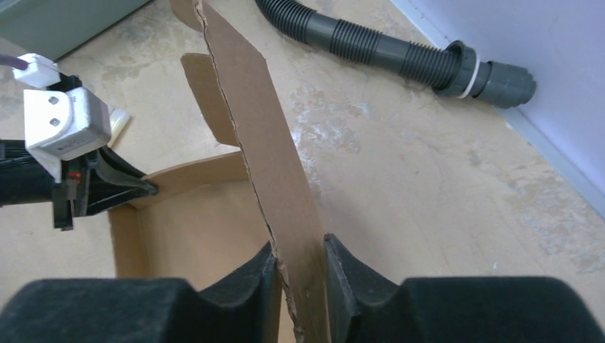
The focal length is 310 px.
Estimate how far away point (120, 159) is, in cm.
32.7
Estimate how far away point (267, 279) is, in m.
0.09
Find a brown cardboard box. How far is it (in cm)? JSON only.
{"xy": [232, 204], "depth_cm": 40.7}
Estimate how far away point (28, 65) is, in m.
0.21
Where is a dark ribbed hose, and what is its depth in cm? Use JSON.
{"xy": [441, 68], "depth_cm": 38.6}
